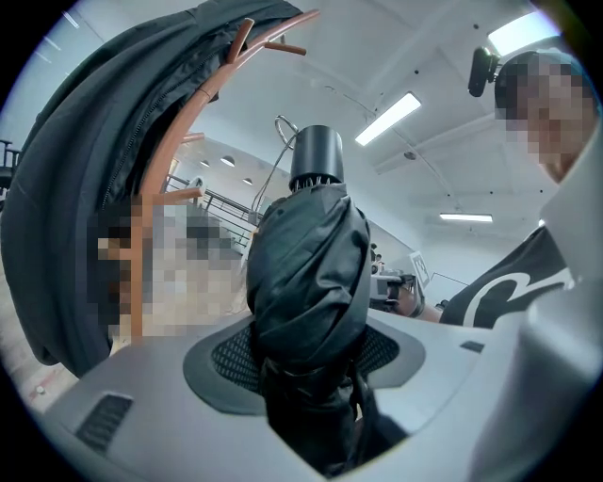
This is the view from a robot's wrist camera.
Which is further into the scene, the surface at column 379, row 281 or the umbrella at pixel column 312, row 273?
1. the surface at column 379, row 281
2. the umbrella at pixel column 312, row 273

1.

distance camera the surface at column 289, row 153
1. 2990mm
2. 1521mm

1.

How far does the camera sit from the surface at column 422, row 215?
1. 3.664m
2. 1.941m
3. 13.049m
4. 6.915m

1.

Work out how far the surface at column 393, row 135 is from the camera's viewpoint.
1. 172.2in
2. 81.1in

2.

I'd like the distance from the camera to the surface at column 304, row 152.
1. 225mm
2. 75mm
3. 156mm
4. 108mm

4.

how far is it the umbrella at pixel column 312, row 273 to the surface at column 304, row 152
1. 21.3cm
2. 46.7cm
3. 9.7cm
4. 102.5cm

3.

